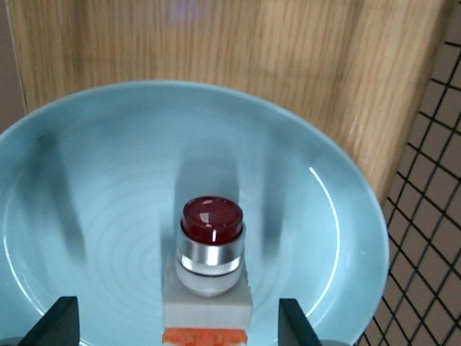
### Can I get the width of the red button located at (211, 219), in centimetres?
It measures about 2.4 cm.

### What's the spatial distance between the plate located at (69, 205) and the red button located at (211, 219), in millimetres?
Roughly 66 mm.

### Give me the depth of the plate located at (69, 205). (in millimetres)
160 mm or so.

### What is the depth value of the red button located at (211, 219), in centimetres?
14.0 cm from the camera.

